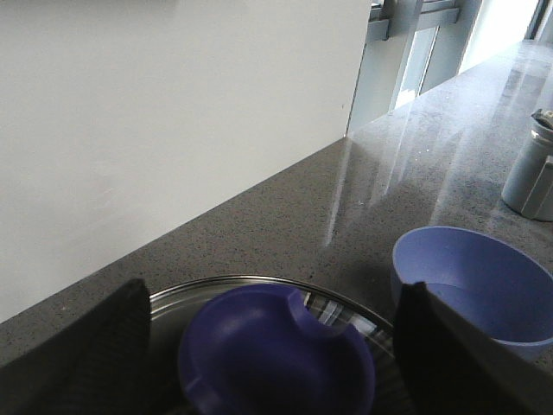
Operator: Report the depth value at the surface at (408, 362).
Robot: 9.5 centimeters
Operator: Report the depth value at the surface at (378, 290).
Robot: 44.4 centimeters
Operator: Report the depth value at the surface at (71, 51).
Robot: 31.5 centimeters
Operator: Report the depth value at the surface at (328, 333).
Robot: 14.7 centimeters
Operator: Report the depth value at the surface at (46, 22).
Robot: 29.3 centimeters
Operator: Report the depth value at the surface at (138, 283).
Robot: 10.1 centimeters
